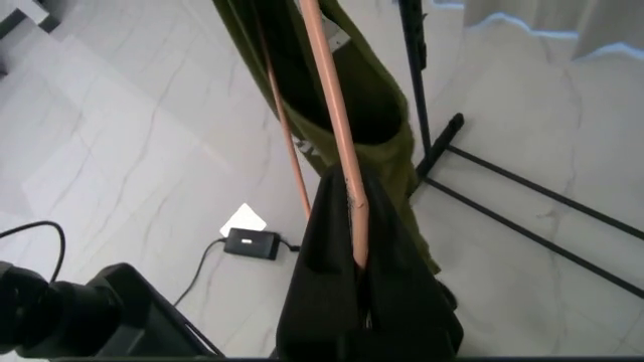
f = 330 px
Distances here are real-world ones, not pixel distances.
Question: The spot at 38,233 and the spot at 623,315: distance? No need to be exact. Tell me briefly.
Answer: approx 2.4m

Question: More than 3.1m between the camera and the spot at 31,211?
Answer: no

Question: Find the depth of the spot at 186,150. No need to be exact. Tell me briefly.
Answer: 1.6m.

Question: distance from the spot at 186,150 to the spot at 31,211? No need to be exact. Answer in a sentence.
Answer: They're about 1.0m apart.

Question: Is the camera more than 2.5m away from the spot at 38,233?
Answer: no

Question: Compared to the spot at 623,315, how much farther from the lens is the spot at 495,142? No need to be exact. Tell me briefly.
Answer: Roughly 0.3m.

